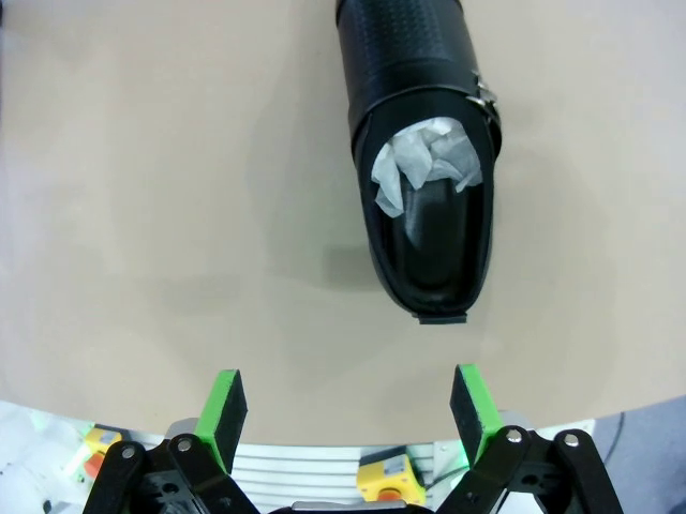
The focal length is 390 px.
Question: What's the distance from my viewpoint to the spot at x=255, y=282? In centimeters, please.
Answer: 30.9 centimeters.

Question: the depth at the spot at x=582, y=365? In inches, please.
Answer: 11.7 inches.

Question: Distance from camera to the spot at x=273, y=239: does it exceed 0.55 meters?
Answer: No.

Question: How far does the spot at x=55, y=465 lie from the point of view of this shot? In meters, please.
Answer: 0.509 meters.

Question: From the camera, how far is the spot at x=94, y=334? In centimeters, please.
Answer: 35.1 centimeters.

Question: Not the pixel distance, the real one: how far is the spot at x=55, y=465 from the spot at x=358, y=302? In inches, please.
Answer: 26.5 inches.

